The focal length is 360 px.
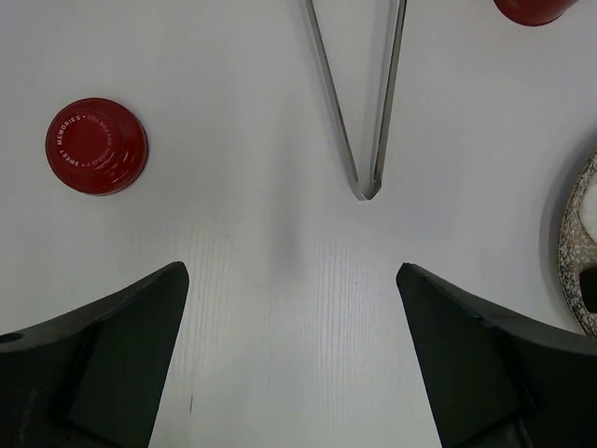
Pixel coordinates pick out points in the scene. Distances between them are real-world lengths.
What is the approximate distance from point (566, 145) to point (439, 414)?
35.4 cm

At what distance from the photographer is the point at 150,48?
1.086ft

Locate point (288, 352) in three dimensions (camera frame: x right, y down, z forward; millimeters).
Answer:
(-10, 114, 333)

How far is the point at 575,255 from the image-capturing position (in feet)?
1.118

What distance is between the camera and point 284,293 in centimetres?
33.4

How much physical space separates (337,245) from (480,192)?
0.486ft

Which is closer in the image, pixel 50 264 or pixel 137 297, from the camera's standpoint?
pixel 137 297

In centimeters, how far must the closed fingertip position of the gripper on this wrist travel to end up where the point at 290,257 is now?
18.6

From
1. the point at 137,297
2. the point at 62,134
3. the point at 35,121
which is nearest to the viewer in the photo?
the point at 137,297

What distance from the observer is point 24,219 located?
321 mm

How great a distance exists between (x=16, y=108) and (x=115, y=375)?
34.3cm

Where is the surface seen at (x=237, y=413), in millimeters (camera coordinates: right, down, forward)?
(-57, 169, 329)

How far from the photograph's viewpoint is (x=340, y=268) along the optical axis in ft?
1.107

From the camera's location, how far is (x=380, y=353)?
338 mm

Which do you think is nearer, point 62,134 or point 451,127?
point 62,134

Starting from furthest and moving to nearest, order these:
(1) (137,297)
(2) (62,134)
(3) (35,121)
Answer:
1. (3) (35,121)
2. (2) (62,134)
3. (1) (137,297)

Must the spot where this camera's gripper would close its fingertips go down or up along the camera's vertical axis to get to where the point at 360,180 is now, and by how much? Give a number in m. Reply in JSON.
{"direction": "up", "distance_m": 0.063}

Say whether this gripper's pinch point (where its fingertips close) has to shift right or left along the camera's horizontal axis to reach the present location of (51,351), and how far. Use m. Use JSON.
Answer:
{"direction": "left", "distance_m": 0.045}

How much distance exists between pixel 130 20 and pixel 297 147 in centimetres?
19.3

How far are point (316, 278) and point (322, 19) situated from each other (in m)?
0.244

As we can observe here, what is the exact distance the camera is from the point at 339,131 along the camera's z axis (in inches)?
13.37

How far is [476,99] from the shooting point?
349 millimetres

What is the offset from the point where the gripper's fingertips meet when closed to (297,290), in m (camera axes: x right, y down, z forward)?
(-0.001, 0.039, 0.185)

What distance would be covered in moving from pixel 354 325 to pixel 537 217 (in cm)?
20.7

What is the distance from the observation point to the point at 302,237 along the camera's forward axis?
33.6cm

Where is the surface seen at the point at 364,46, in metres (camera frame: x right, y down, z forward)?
(0.061, -0.172, 0.343)
